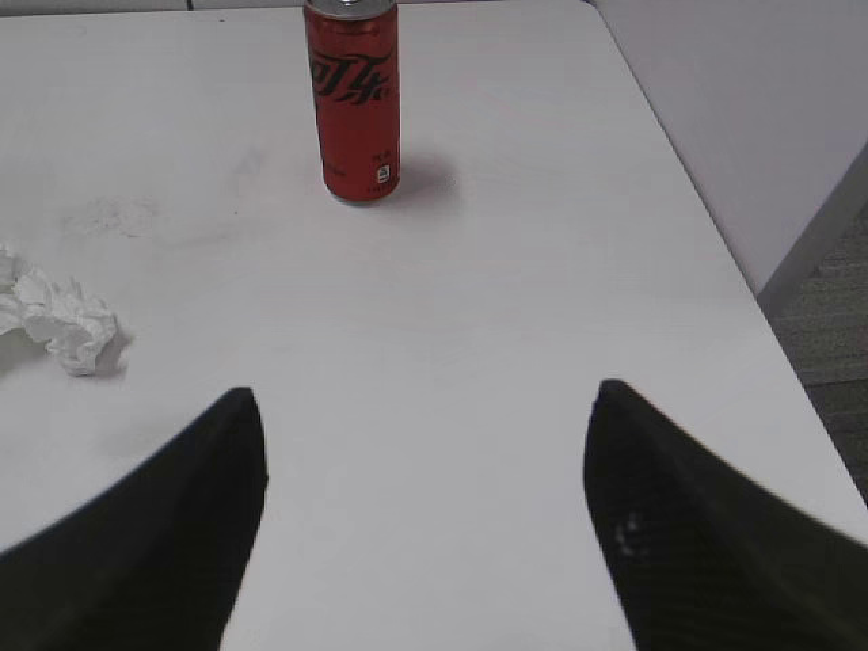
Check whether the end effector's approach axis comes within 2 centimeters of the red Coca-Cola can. Nope
